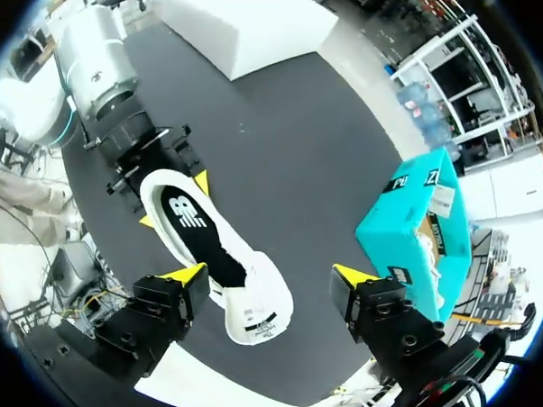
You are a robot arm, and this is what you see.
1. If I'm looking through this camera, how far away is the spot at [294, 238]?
334 millimeters, roughly.
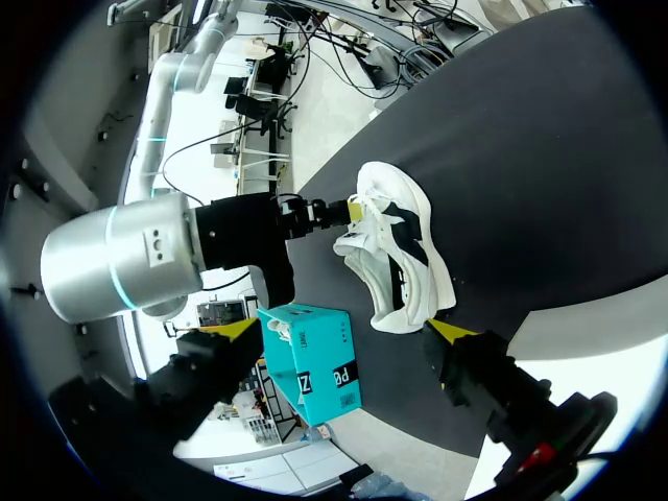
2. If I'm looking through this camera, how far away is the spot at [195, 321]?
2437 millimeters, roughly.
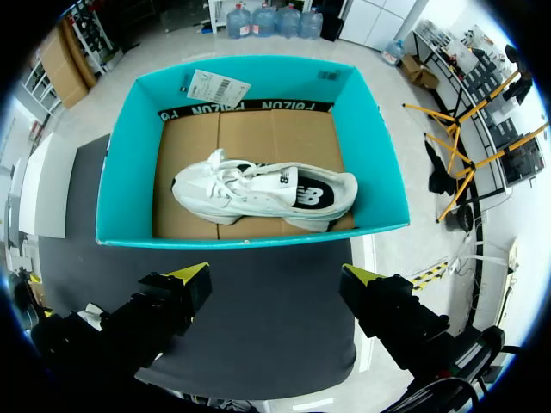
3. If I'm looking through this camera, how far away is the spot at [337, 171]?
348 millimeters, roughly.
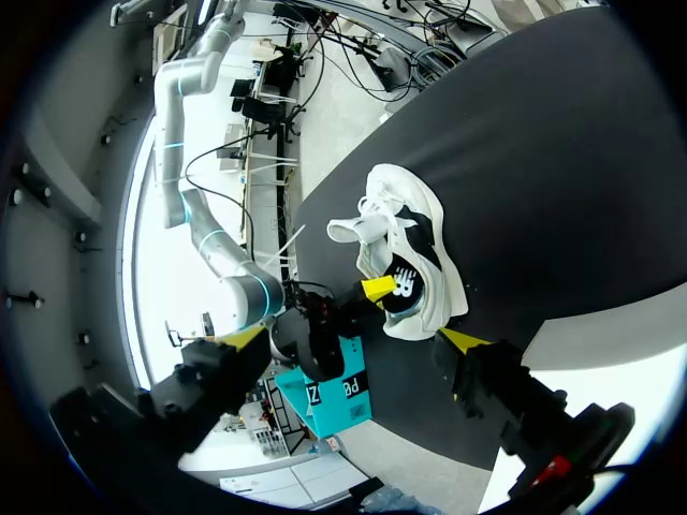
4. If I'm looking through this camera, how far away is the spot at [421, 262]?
271 millimeters, roughly.
